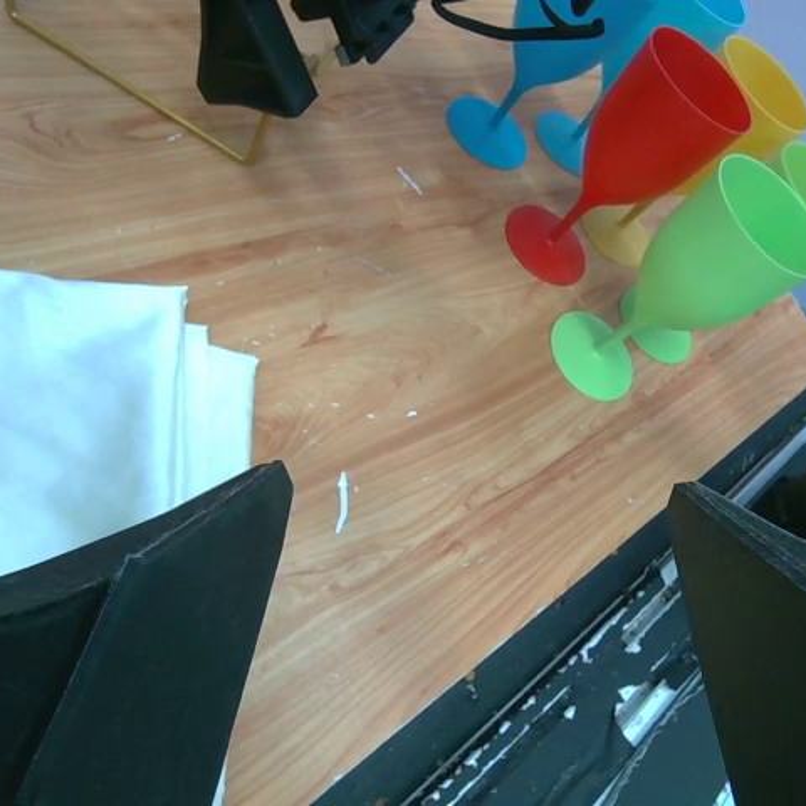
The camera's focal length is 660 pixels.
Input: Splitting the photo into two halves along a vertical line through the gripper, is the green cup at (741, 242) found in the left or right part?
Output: Right.
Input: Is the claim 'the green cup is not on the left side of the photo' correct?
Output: Yes.
